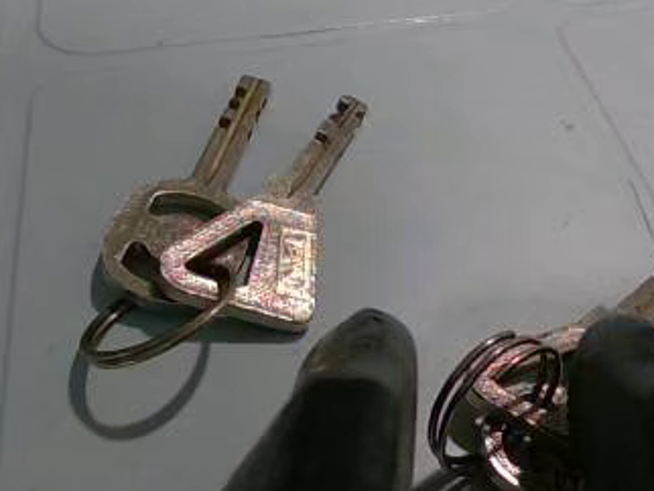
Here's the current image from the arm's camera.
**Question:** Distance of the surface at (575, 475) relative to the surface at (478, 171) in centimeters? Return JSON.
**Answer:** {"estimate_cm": 6.1}

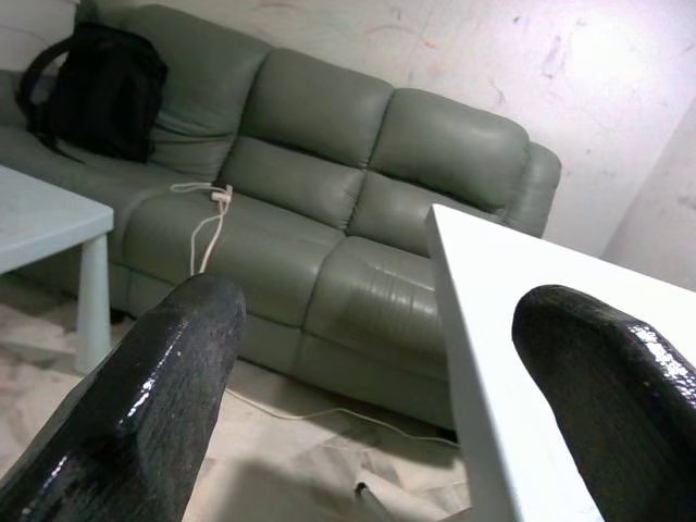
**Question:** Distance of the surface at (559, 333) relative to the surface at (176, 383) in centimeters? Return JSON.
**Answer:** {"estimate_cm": 7.0}

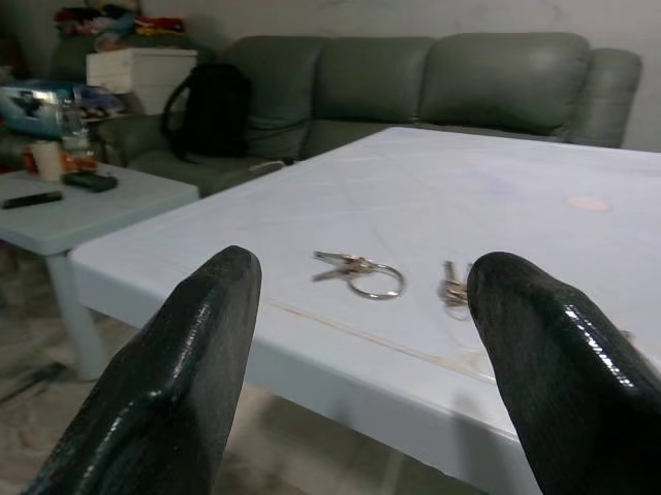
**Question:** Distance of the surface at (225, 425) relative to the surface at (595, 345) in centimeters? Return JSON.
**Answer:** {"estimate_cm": 6.3}

